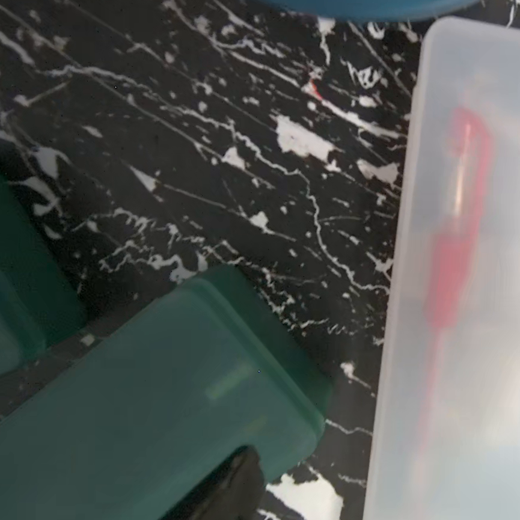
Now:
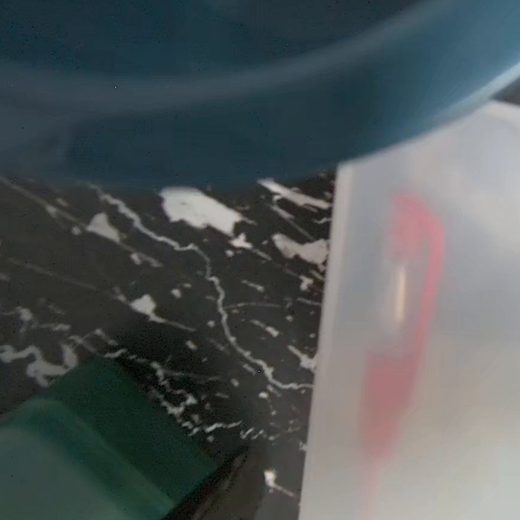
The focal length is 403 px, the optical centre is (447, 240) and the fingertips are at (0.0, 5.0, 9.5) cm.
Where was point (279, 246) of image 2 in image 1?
[361, 169]
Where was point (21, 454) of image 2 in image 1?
[187, 313]
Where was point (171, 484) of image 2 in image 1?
[282, 358]
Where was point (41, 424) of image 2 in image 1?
[199, 292]
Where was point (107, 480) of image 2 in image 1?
[243, 342]
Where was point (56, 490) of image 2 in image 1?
[208, 345]
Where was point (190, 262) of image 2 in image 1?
[295, 184]
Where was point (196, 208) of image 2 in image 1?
[301, 141]
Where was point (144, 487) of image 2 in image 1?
[266, 354]
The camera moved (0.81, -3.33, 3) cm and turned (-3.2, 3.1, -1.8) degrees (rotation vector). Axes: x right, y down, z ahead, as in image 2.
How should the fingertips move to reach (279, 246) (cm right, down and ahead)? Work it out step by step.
In image 1: (361, 169)
Lens distortion: small
Corrected for the turn = (361, 169) rotated by (3.2, -3.1, 1.8) degrees = (339, 141)
Parallax in y = 141 - 246 = -105 px
Pixels from centre = 141 - 240 = -99 px
Depth = (focal length × move down - pixels from centre × move ahead) / parallax = (403 × (-3.33) - (-99) × 3) / (-105) = (-1341.99 - (-297)) / (-105) = -1044.99 / (-105) = 10.0 cm
Right of the camera = (x - centre x) × depth / focal length = (279 - 447) × 10.0 / 403 = -4.2 cm
Down from the camera = (y - centre y) × depth / focal length = (246 - 240) × 10.0 / 403 = 0.1 cm
From the fingertips = (right, down, depth) - fingertips = (-4.2, 0.1, 10.0) - (0.0, 5.0, 9.5) = (-4.2, -4.9, 0.5) cm
Between the fingers? no
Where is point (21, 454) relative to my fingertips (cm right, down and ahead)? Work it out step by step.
In image 1: (187, 313)
Lens distortion: small
Corrected for the turn = (187, 313) rotated by (3.2, -3.1, 1.8) degrees = (155, 284)
Parallax in y = 284 - 454 = -170 px
Pixels from centre = 284 - 240 = 44 px
Depth = (focal length × move down - pixels from centre × move ahead) / parallax = (403 × (-3.33) - 44 × 3) / (-170) = (-1341.99 - 132) / (-170) = -1473.99 / (-170) = 8.7 cm
Right of the camera ≈ -9.3 cm
Down from the camera ≈ 4.3 cm
From the fingertips = (right, down, depth) - fingertips = (-9.3, 4.3, 8.7) - (0.0, 5.0, 9.5) = (-9.3, -0.7, -0.8) cm
Between the fingers? no
